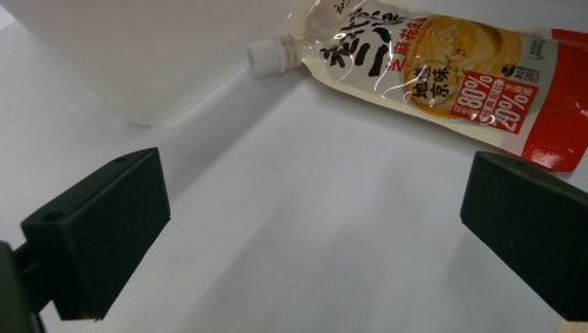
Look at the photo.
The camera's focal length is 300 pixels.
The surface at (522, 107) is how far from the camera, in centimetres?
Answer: Approximately 13 cm.
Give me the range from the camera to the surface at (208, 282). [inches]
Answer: Its depth is about 5 in.
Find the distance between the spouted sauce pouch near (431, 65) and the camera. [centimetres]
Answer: The depth is 15 cm.
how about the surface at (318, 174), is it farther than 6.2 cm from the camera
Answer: yep
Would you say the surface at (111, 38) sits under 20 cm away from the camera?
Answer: yep
